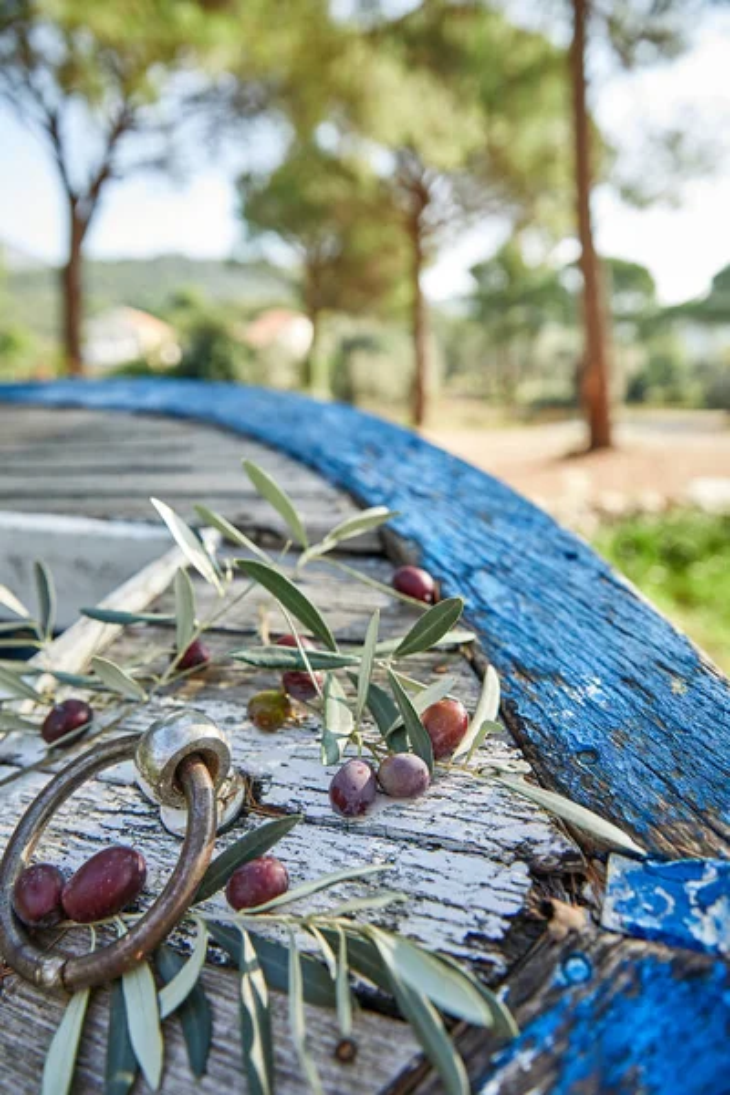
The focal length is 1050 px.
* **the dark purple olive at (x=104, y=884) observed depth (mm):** 269
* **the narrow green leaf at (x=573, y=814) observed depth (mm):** 269
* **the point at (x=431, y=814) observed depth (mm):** 276
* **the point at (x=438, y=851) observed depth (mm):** 273
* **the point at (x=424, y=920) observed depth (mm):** 267
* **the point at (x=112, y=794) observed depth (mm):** 283
